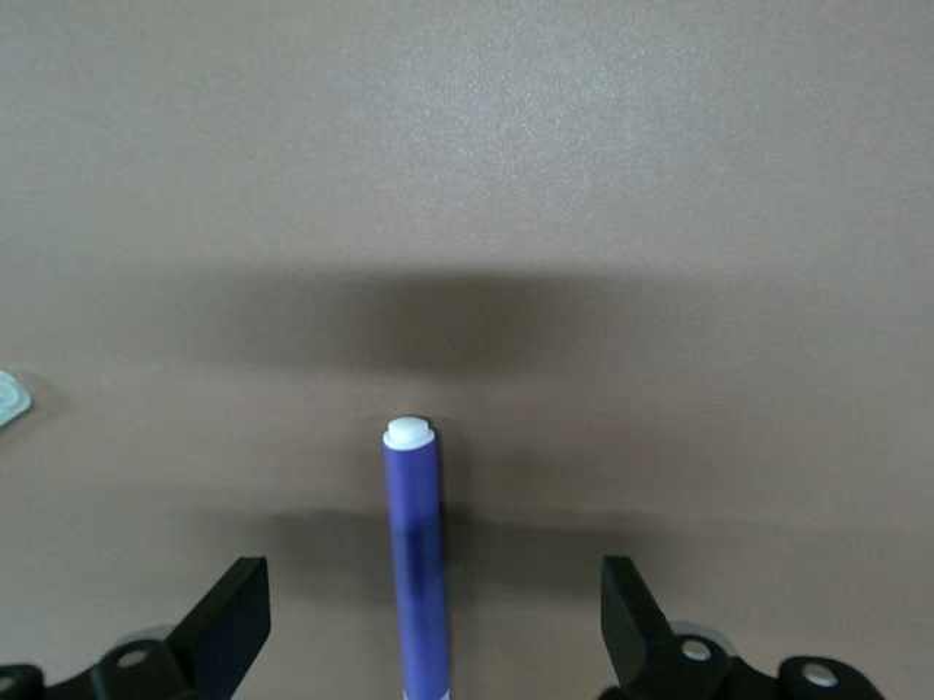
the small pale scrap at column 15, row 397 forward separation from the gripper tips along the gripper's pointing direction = 1.5 centimeters
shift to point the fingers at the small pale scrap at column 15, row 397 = 13.2 centimeters left, 4.8 centimeters up
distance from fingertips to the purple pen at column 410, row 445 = 3.7 centimeters
